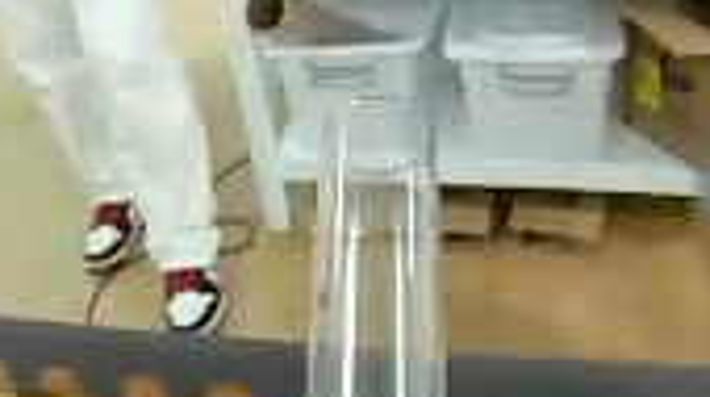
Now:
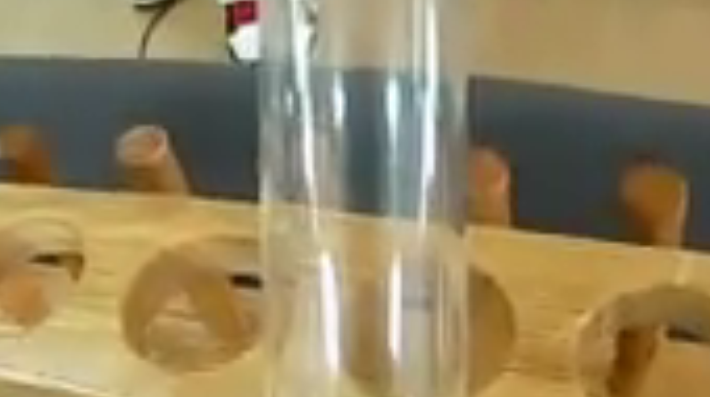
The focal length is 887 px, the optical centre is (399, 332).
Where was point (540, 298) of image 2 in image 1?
out of view
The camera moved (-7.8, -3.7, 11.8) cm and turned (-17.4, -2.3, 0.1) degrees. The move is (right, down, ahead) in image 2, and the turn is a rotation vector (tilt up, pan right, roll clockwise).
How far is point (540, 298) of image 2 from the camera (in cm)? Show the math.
Match in image 1: out of view, so can't triangulate
Estimated depth ~ 10.5 cm
